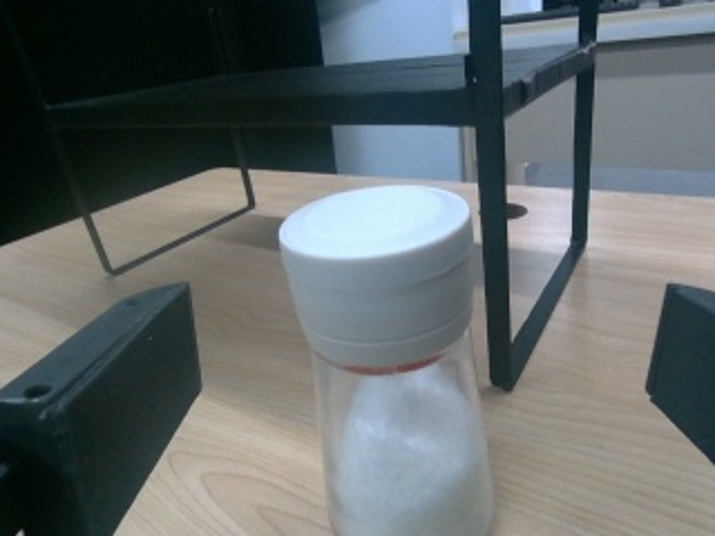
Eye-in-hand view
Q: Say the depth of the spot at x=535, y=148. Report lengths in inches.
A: about 60.1 inches
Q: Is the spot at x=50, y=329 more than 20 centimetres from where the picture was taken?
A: yes
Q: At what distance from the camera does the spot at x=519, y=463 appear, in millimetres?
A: about 227 millimetres
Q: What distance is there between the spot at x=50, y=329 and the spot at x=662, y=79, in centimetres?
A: about 146.2 centimetres
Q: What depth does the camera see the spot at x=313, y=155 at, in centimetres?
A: about 159.5 centimetres
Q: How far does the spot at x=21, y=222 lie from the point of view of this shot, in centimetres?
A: about 132.7 centimetres
